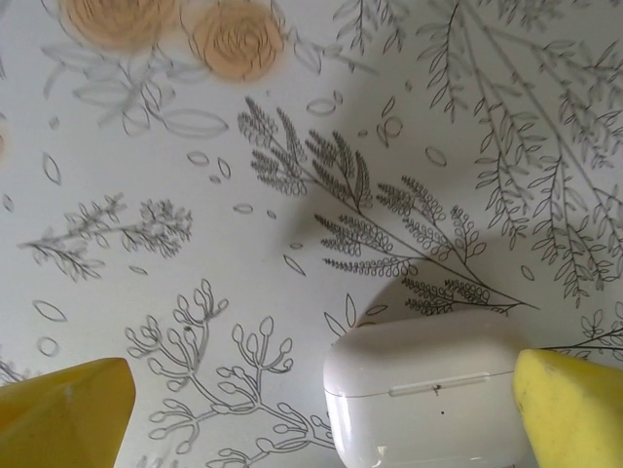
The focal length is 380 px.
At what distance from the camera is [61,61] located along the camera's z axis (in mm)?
121

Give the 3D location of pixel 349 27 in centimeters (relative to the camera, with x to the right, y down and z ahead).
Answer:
(1.1, -6.6, 12.1)

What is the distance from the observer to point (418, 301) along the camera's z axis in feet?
0.40

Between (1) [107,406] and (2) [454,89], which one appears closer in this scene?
(1) [107,406]

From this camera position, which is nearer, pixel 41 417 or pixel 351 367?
pixel 41 417

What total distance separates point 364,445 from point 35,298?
11.1 centimetres

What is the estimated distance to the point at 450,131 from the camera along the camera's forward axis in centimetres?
12.1

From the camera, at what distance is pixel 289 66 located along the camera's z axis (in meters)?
0.12

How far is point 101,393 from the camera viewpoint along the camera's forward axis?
0.08 m

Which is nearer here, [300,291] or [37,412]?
[37,412]

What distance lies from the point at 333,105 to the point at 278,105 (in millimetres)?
17

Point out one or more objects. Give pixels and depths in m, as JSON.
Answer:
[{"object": "closed white charging case", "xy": [428, 391], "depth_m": 0.098}]

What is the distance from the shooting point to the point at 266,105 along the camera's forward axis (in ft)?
0.40

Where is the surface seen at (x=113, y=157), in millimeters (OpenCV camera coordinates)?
(-65, -25, 121)

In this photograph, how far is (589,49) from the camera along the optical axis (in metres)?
0.12

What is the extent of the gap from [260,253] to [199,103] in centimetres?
5.2

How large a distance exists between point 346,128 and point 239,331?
0.239 ft

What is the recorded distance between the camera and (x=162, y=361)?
0.12 m
